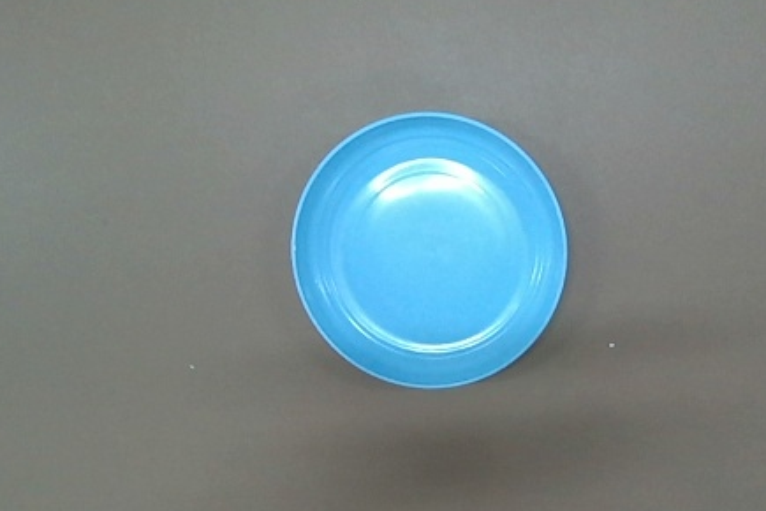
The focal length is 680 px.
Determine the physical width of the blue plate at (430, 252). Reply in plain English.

For the blue plate at (430, 252), the width is 19.7 cm.

